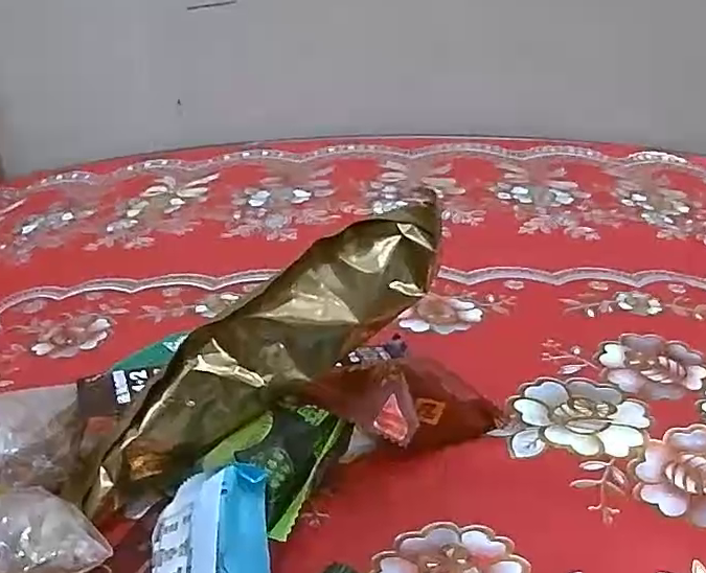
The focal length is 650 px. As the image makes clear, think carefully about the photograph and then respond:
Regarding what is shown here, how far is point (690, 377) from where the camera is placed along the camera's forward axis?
280mm

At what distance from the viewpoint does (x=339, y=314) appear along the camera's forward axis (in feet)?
0.669

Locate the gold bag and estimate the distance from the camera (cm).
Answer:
(281, 352), 20.9 cm

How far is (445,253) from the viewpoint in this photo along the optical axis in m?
0.403

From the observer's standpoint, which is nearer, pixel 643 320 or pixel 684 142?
pixel 643 320

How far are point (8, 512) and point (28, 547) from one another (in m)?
0.018

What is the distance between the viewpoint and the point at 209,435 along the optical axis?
214mm

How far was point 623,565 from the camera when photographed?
188mm

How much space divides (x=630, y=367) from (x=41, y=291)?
1.178 feet

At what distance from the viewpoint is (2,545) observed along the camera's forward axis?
173 mm

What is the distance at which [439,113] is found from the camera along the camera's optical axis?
64.8cm

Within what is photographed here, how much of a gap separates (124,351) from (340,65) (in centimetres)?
42.0

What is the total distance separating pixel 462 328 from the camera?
0.324m

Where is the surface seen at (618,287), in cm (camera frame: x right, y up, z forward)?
(15.7, 0.6, 36.1)

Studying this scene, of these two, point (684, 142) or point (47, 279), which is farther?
point (684, 142)

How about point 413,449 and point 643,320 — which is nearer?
point 413,449

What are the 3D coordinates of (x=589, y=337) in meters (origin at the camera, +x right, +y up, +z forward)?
(0.120, -0.022, 0.313)

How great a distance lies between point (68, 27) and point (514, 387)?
61.1cm
